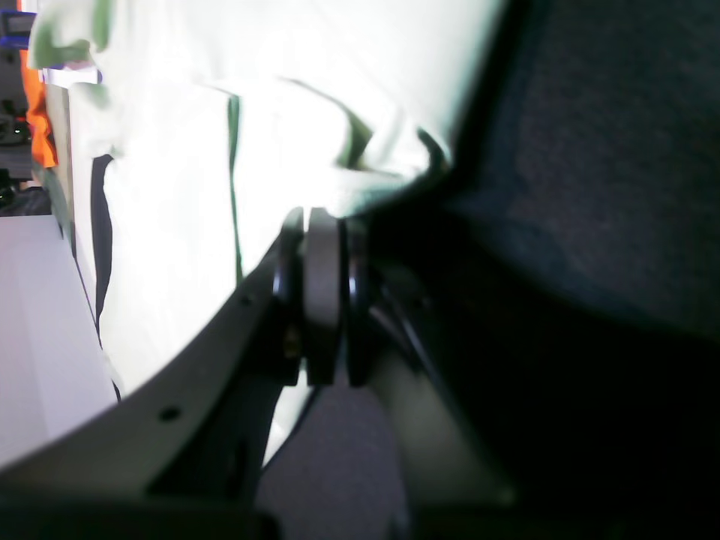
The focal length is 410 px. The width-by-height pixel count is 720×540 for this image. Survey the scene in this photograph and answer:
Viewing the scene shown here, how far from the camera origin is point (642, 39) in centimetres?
8.4

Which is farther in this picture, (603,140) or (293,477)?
(293,477)

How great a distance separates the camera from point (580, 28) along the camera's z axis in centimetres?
9.1

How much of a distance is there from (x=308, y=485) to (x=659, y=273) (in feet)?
0.585

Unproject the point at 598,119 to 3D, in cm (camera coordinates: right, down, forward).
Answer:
(5.1, -3.2, 9.1)

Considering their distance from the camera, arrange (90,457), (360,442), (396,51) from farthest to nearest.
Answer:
(360,442), (396,51), (90,457)

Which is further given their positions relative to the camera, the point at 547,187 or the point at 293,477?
the point at 293,477

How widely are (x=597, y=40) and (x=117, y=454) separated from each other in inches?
4.48

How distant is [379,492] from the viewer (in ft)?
0.531

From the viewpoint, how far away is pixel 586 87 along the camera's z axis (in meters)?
0.092

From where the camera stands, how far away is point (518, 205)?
0.107 metres

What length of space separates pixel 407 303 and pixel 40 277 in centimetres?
77.7

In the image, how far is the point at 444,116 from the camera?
104mm

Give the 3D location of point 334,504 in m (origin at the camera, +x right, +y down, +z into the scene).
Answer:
(-0.012, 0.107, 0.186)

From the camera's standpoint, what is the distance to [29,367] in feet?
1.889

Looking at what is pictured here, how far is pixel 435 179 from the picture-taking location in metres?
0.111

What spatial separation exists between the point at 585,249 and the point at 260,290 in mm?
74

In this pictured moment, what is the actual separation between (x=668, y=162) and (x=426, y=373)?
0.064 m

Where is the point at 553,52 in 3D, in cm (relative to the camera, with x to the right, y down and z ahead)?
(4.3, -4.9, 9.6)

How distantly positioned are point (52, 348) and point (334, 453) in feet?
2.050

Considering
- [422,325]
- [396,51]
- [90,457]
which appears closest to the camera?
[90,457]

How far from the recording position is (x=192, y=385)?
0.061m

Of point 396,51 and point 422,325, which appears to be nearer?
point 422,325
